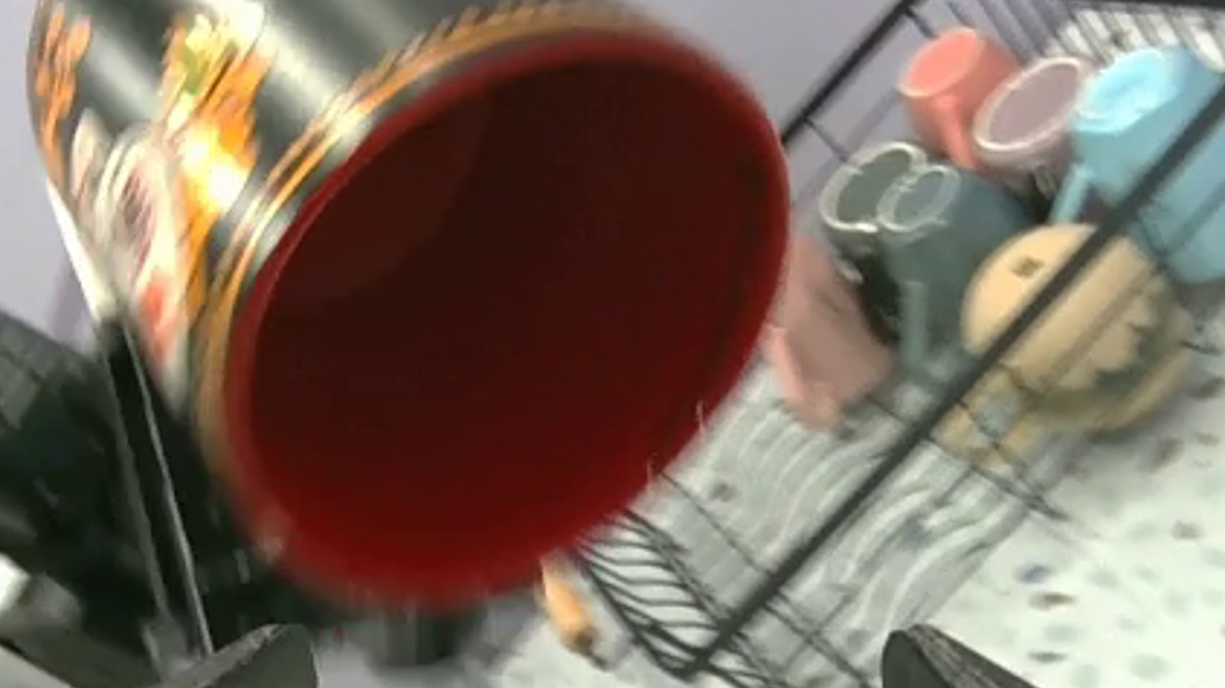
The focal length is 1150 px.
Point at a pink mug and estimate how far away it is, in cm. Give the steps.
Pixel: (950, 76)
Opposite edges: (931, 147), (974, 33)
Apparent size = sqrt((974 - 931)^2 + (147 - 33)^2) = 122 px
Actual size ≈ 7.3 cm
Depth = focal length * actual size / apparent size = 1150 * 7.3 / 122 = 68.8 cm
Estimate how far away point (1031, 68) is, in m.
0.675
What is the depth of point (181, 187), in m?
0.168
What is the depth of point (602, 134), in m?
0.228
